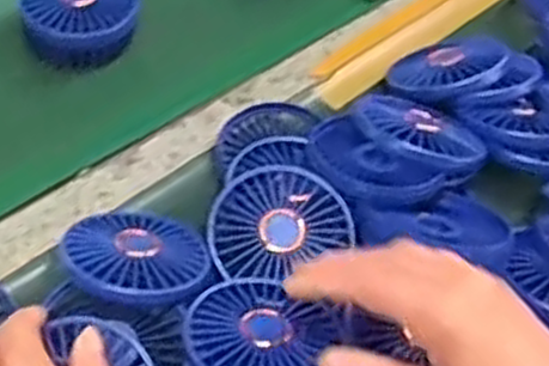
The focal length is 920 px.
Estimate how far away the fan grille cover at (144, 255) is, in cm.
54.5
